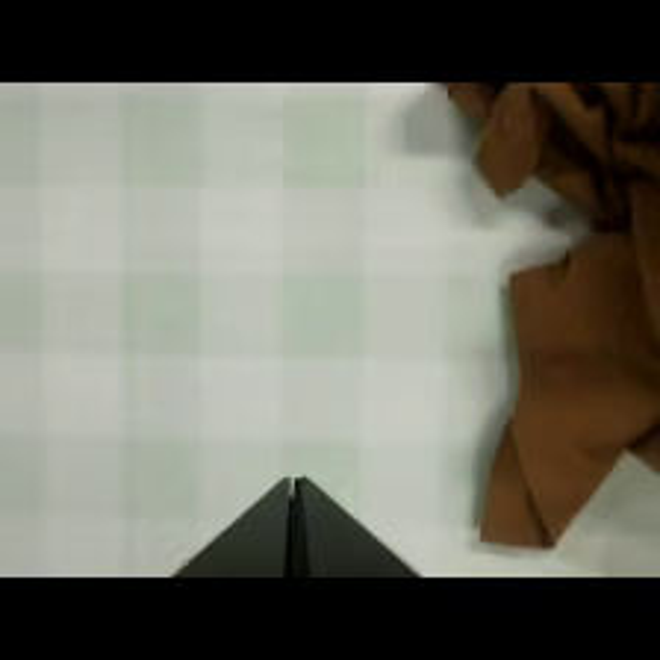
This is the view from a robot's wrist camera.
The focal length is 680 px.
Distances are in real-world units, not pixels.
The straight-line distance between point (540, 201) and point (387, 540) is 18.7 centimeters.
Seen from the camera, point (107, 184) lies at a depth of 34.3 centimeters.
The photo places point (81, 331) at a depth of 35.0 centimeters.
From the viewpoint of this photo, point (387, 540) is 34.7 centimeters away.
Point (540, 201) sits 33.6 centimeters from the camera.
The depth of point (428, 340) is 34.1 centimeters.
A straight line from point (428, 340) to point (166, 139) would be 16.6 centimeters long.
